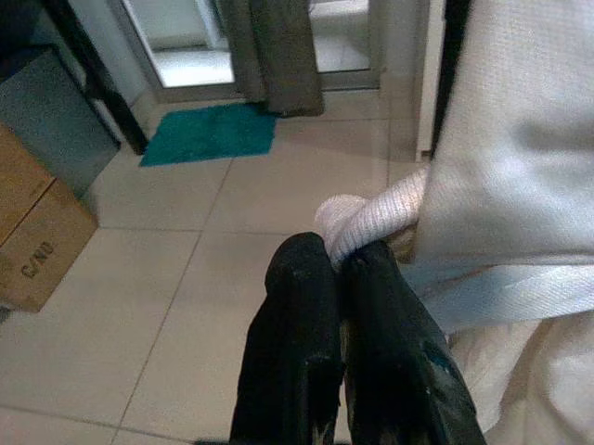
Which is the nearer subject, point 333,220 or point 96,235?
point 333,220

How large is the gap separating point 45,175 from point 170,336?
0.54 meters

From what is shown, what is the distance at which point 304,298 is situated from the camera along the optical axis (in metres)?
0.07

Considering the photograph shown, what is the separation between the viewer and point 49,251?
0.99m

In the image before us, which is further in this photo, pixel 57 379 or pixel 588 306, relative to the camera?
pixel 57 379

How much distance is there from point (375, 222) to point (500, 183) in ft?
0.08

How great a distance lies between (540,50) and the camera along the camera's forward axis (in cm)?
6.2

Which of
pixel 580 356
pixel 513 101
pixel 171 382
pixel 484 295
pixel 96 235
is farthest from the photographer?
pixel 96 235

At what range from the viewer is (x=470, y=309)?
9.3 centimetres

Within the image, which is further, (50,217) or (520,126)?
(50,217)

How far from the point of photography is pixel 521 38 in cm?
6.2

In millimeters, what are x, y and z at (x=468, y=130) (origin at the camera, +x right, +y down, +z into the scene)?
(32, -17, 70)

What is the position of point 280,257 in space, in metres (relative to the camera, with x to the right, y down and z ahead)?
(-0.004, 0.008, 0.081)

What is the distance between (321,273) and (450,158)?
0.03 meters

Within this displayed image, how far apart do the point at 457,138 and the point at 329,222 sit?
0.03 metres

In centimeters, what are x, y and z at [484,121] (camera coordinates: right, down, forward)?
(3.5, -1.9, 6.9)

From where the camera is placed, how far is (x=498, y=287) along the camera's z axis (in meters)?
0.09

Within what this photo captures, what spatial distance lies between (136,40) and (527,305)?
156.5 cm

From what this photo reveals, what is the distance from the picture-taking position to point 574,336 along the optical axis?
4.51 inches

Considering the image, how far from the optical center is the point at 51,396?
85.2 centimetres

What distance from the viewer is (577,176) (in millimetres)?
69

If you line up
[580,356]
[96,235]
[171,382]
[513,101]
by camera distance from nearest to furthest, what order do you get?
[513,101], [580,356], [171,382], [96,235]

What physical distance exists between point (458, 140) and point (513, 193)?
0.01 metres
